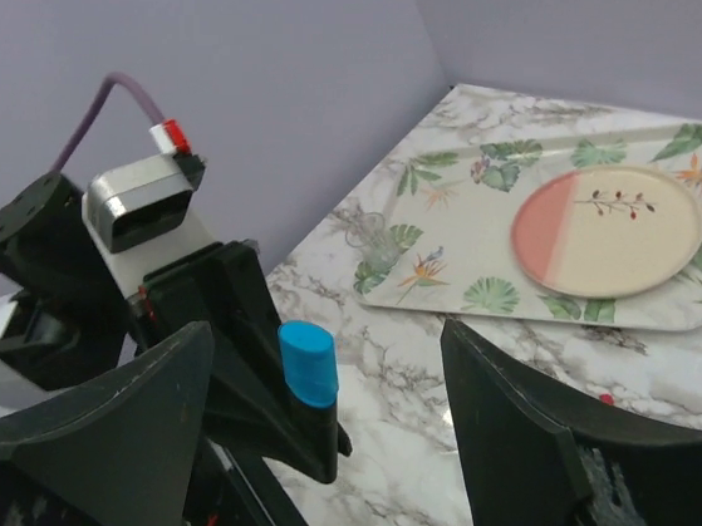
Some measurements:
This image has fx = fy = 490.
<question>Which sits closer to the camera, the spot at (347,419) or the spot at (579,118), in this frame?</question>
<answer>the spot at (347,419)</answer>
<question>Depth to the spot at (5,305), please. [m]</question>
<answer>0.360 m</answer>
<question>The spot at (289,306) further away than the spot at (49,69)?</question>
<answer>yes</answer>
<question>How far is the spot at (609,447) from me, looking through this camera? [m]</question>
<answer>0.053 m</answer>
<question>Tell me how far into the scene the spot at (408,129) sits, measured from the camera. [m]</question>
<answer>0.980 m</answer>
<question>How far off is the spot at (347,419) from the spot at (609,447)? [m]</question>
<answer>0.591 m</answer>
